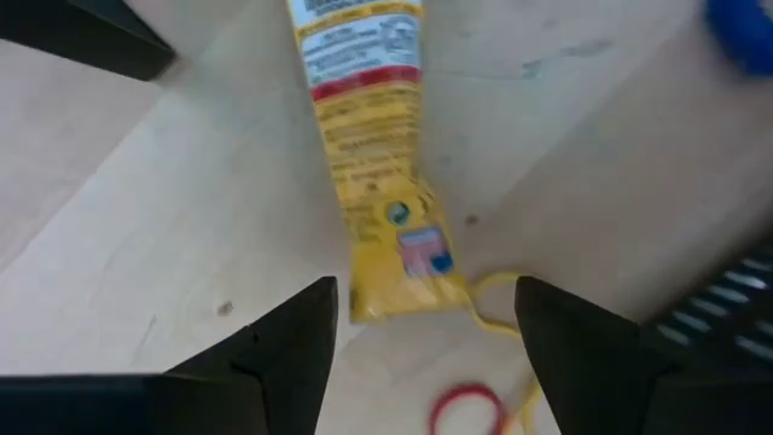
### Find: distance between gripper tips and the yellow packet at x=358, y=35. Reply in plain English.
Straight-line range from the fingertips to the yellow packet at x=358, y=35: 67 millimeters.

